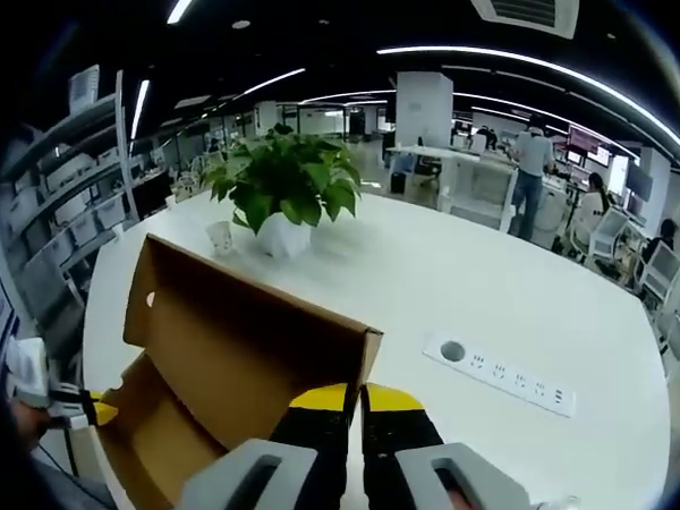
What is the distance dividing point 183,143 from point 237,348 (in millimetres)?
6358

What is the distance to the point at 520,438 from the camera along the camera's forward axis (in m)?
0.178

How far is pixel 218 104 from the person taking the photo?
177.96 inches

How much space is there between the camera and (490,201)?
1.390 m

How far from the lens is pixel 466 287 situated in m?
0.465

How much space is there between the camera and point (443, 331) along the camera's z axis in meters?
0.368

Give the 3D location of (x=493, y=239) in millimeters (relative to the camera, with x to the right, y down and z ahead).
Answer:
(493, -58, 661)

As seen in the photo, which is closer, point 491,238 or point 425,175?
point 491,238

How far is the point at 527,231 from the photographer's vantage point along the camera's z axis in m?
2.095

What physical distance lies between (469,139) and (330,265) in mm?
5201

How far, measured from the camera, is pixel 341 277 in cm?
51.7

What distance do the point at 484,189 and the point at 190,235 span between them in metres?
1.694

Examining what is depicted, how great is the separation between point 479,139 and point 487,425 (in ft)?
17.427

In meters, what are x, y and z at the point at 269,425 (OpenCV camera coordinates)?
(-0.049, 0.110, 0.123)

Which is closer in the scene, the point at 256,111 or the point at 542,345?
the point at 542,345

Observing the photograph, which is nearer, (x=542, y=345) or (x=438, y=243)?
(x=542, y=345)

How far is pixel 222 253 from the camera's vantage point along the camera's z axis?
2.042 ft
